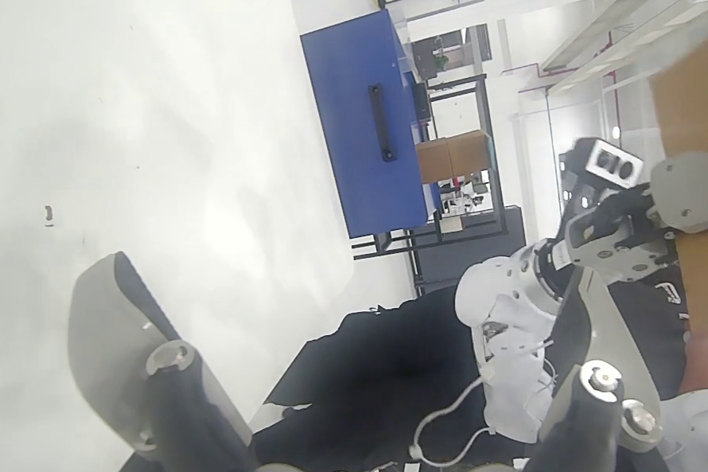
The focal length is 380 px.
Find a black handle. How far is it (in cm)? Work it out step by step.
Location: (372, 88)
Endpoints: (373, 84), (390, 160)
Size in the image = √((390 − 373)² + (160 − 84)²) = 78 px
Real size ≈ 13.9 cm
Distance = focal length × real size ÷ size in the image = 380 × 13.9 ÷ 78 = 67.7 cm
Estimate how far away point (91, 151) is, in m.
0.23
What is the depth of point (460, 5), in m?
5.56
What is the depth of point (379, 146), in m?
0.71
